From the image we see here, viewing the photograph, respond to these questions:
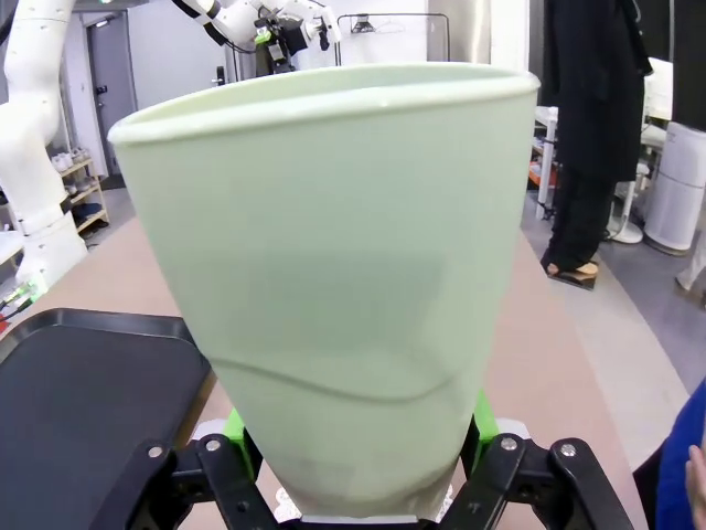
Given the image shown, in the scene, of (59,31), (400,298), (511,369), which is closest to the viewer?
(400,298)

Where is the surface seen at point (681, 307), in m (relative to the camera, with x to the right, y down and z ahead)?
(1.735, 0.159, 1.640)

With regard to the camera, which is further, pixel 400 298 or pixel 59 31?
pixel 59 31

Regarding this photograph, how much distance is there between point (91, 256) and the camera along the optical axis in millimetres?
472

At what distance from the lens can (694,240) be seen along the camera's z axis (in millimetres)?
2243

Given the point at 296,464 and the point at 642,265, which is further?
the point at 642,265

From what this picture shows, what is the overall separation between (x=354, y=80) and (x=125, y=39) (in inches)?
181.44

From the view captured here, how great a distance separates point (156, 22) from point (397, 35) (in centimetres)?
243.1

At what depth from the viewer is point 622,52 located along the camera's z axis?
4.015 ft

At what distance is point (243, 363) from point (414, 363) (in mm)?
32

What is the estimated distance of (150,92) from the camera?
3489mm

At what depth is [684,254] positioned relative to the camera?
82.38 inches

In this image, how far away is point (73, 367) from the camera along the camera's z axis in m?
0.278

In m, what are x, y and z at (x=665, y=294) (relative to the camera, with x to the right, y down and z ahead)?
(1.703, 0.091, 1.746)

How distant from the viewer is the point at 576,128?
1543mm

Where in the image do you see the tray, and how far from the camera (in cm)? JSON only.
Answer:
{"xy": [89, 387], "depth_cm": 26.0}

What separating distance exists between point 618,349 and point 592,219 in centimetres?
67.0

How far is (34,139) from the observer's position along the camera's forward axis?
0.455 m
